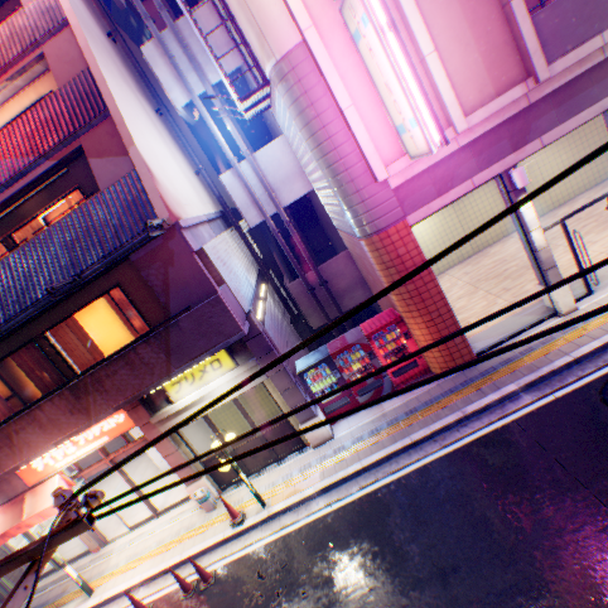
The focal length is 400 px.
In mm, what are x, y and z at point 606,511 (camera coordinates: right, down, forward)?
(4763, 3298, 6525)

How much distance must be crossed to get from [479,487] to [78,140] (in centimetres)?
1242

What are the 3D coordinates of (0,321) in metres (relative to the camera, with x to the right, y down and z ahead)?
(-7.40, 0.42, 9.43)

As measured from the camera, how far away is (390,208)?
33.1 ft

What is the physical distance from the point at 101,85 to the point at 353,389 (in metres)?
10.7

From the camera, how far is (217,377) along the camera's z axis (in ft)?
35.9

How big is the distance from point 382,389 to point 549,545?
588cm

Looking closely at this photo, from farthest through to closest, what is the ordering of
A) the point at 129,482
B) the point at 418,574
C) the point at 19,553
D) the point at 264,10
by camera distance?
the point at 129,482 → the point at 264,10 → the point at 418,574 → the point at 19,553

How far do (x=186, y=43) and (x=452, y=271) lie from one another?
1330 centimetres

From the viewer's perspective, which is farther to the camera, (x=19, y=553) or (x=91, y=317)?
(x=91, y=317)

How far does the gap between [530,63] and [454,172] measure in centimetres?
254

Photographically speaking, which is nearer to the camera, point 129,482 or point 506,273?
point 129,482

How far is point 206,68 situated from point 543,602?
15.8 m

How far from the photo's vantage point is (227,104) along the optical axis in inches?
670

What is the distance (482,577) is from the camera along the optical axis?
6.54m

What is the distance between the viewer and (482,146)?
32.6 feet

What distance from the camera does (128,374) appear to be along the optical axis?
9784mm

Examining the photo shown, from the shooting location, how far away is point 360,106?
948 centimetres

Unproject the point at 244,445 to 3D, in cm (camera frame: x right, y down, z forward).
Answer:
(-180, 424, 1177)

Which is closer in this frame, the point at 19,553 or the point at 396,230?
the point at 19,553

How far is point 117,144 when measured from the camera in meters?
10.0

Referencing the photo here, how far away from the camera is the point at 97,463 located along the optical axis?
12.1 metres

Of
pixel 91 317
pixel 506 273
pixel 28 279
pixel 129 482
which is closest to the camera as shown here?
pixel 28 279
